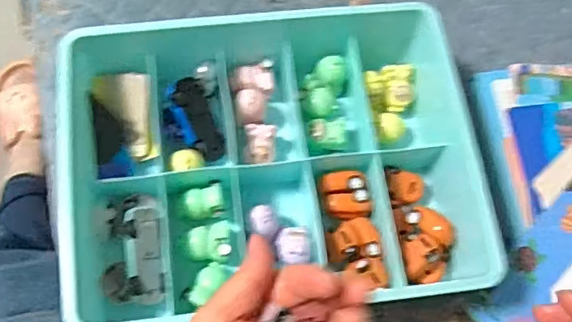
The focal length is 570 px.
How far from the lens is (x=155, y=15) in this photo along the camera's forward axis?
21.41 inches

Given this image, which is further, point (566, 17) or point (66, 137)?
point (566, 17)

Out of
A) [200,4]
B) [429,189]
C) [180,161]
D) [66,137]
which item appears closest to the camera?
[66,137]

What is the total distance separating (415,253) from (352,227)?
5.3 centimetres

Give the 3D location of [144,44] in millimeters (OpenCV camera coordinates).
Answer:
(-118, -97, 471)

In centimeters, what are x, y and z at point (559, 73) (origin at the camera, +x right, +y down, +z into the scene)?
(25.3, -8.1, 53.9)

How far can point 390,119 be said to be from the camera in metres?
0.501

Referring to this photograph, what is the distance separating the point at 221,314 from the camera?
10.93 inches

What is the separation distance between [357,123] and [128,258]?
222mm

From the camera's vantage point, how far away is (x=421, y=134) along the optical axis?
20.41 inches

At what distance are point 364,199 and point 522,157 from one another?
0.489ft

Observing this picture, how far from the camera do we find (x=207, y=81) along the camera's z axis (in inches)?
19.29

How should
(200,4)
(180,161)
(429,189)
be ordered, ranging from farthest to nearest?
(200,4)
(429,189)
(180,161)

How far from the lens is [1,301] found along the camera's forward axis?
41.5 centimetres

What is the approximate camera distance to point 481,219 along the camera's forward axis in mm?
422

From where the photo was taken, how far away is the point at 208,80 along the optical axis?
490 millimetres

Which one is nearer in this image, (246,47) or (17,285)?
(17,285)

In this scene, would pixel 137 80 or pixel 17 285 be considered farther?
pixel 137 80

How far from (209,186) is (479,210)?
0.210 metres

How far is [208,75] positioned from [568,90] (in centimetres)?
32.6

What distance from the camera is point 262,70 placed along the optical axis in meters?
0.505

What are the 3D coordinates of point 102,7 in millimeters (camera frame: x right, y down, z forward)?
(-177, -147, 543)

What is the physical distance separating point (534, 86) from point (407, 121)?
0.120 m
